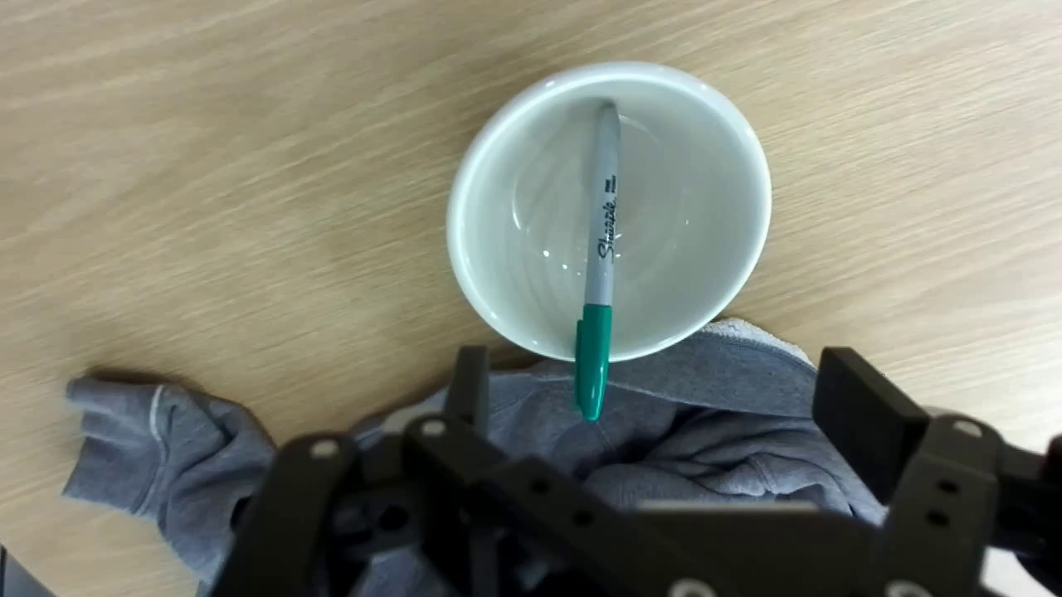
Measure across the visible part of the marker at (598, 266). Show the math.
True span ≈ 13.6 cm
Edge pixels: (586, 419), (611, 104)
Span in the image = sqrt((611 - 586)^2 + (419 - 104)^2) = 316 px
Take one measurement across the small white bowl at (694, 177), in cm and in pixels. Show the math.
True span ≈ 13.4 cm
Edge pixels: (448, 211), (769, 211)
Span in the image = 769 - 448 = 321 px
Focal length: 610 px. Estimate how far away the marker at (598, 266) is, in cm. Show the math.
Depth = focal length * true span / span in the image = 610 * 13.6 / 316 = 26.3 cm
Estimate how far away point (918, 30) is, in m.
0.274
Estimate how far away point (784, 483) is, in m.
0.314
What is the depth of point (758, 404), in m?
0.320
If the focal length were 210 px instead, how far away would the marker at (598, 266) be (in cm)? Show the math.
Depth = focal length * true span / span in the image = 210 * 13.6 / 316 = 9.0 cm
